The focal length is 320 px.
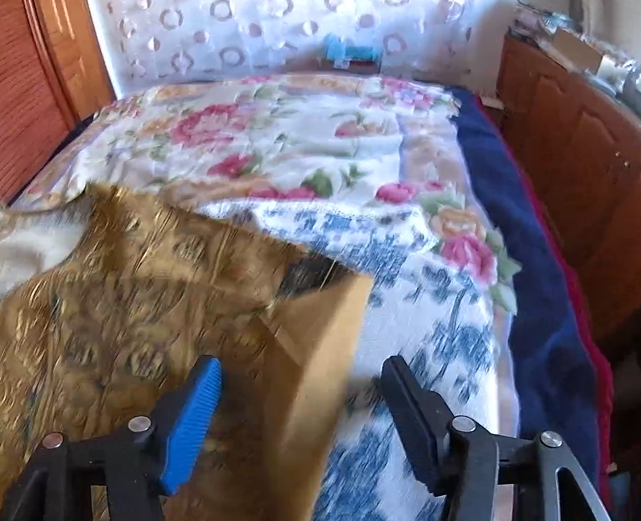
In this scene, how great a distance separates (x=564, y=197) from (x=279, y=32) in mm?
1627

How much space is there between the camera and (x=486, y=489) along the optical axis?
4.8 centimetres

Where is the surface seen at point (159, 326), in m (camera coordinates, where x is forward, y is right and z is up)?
(0.123, -0.070, -0.028)

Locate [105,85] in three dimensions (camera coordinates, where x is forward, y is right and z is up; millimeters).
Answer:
(1487, -1362, 1166)

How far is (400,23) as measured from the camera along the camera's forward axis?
133.9 cm

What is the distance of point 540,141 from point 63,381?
173.7 centimetres

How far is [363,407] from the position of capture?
0.373ft

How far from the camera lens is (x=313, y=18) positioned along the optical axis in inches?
53.44

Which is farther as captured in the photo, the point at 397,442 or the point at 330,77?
the point at 330,77

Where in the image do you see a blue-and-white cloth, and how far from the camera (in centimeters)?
[448, 342], 12.6 centimeters

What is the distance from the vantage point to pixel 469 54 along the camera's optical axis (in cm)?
142.0

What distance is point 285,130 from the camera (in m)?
0.742

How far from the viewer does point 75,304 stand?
0.423ft

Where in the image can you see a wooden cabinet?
[603, 198]

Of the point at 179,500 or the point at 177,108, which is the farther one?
the point at 177,108

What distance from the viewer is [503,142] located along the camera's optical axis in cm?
75.8

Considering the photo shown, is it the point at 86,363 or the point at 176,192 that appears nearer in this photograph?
the point at 86,363

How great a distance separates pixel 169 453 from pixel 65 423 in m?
0.088

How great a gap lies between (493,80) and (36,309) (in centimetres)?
217.6
